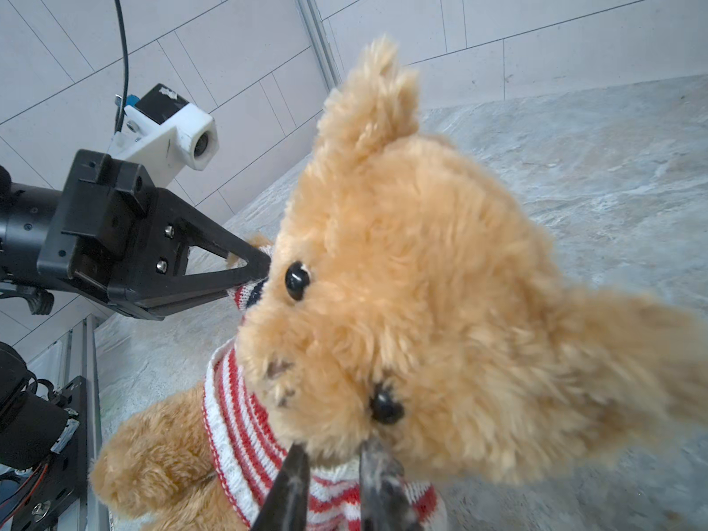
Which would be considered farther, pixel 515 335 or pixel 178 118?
pixel 178 118

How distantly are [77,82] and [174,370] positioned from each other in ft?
1.64

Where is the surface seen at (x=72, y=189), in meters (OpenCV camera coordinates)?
(-0.139, -0.035, 0.138)

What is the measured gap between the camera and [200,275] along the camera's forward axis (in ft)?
0.57

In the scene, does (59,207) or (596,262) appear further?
(596,262)

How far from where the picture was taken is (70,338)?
1.683 ft

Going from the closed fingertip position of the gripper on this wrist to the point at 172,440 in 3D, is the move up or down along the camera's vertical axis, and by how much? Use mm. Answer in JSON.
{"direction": "down", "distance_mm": 32}

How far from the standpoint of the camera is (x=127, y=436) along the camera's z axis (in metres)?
0.15

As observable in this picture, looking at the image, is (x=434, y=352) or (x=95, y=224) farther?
(x=95, y=224)

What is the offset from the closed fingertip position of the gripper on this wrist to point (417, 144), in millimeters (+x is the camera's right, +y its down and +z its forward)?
(29, -93, 12)

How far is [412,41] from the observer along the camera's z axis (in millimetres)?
600

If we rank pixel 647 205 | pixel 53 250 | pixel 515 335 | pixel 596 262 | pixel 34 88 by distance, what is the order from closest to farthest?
pixel 515 335
pixel 53 250
pixel 596 262
pixel 647 205
pixel 34 88

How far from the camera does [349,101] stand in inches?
4.08

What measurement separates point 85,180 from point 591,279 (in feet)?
1.09

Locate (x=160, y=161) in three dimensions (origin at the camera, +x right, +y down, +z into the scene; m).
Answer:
(-0.139, -0.069, 0.206)

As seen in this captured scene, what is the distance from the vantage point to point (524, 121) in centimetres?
44.9

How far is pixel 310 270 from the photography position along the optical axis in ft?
0.33

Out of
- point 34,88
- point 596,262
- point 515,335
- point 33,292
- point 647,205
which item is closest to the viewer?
point 515,335

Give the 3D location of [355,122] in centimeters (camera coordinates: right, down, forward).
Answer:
(0.0, -4.3, 10.1)

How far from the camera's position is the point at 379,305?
8.6 centimetres

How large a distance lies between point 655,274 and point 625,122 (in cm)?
22.1

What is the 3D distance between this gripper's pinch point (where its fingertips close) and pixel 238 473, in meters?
0.05

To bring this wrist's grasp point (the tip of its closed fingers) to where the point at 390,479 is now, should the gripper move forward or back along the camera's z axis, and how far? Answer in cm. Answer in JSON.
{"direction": "back", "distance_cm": 1.8}

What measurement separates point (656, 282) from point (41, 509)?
544 millimetres

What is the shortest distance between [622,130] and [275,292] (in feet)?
1.40

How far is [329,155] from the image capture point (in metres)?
0.10

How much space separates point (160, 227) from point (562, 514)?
0.858 feet
